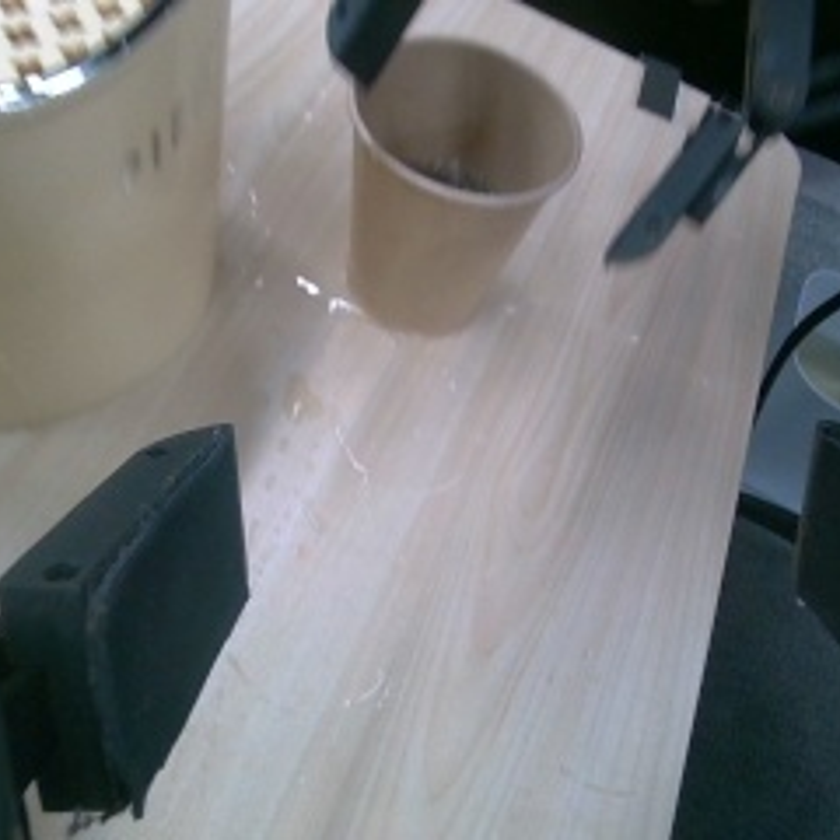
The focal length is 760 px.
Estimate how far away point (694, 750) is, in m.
0.294
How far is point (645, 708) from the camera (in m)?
0.240
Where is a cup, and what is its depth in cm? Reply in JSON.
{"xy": [467, 124], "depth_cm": 26.9}
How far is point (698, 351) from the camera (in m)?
0.319
